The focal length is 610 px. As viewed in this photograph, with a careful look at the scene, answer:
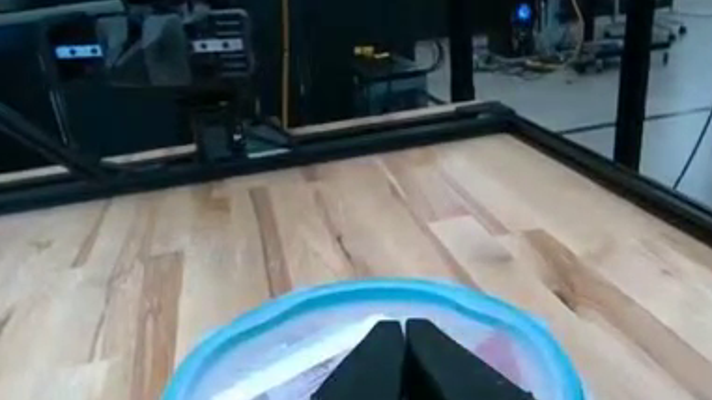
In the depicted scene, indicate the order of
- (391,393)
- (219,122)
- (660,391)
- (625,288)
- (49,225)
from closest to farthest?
1. (391,393)
2. (660,391)
3. (625,288)
4. (49,225)
5. (219,122)

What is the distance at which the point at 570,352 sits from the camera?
362mm

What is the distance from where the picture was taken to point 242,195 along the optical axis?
2.202ft

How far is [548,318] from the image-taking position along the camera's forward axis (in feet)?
1.301

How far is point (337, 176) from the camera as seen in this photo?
698 mm

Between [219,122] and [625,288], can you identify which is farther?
[219,122]

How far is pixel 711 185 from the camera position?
2.408 meters

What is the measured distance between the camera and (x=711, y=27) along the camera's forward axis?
3.844 m

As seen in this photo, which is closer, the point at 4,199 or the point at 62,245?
the point at 62,245

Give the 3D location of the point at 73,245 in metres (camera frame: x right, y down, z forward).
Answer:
(-0.277, 0.045, 0.590)

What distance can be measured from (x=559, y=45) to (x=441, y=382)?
12.268 feet

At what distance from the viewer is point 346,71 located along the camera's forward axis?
6.669 ft

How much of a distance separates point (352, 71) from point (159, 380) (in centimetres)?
174.6

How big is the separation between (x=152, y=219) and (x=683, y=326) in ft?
1.617

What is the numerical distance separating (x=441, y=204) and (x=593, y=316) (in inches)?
8.79

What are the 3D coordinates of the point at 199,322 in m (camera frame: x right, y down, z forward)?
(-0.114, 0.089, 0.433)

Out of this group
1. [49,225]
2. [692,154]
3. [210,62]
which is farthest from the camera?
[692,154]

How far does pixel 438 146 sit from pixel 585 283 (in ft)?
1.156

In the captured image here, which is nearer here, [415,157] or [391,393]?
[391,393]

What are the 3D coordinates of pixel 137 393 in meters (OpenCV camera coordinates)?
(-0.134, 0.119, 0.363)

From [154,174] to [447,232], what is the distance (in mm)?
374

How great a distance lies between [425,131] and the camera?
2.543 ft

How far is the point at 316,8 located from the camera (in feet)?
6.394
